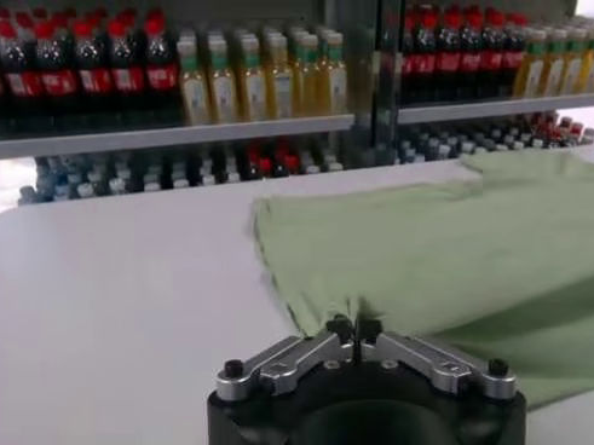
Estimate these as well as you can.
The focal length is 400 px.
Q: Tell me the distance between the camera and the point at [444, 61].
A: 1075 mm
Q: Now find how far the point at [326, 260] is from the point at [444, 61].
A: 921 mm
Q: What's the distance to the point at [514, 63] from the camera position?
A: 1116 mm
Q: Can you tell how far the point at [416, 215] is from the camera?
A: 452 mm
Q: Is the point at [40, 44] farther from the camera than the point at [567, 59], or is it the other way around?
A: the point at [567, 59]
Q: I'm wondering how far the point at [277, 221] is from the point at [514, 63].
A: 1042 mm
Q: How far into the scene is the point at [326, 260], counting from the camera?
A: 387 mm
